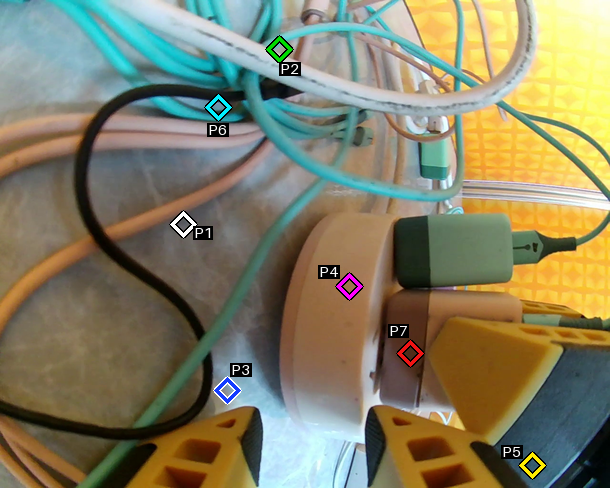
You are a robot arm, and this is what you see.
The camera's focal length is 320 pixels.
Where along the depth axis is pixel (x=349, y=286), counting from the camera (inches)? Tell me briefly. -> 3.7 inches from the camera.
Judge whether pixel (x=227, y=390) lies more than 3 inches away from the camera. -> yes
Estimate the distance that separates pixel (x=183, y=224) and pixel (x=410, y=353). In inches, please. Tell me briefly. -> 3.1 inches
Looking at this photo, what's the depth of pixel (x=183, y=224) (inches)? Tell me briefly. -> Approximately 3.1 inches.
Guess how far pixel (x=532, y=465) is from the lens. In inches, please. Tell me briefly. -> Depth: 2.0 inches.
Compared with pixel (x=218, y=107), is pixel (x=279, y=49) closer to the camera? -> no
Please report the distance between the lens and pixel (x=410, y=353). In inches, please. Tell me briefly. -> 3.8 inches.
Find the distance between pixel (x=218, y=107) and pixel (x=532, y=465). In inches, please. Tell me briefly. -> 5.2 inches or so.
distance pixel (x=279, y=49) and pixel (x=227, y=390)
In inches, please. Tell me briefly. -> Straight line: 4.8 inches.
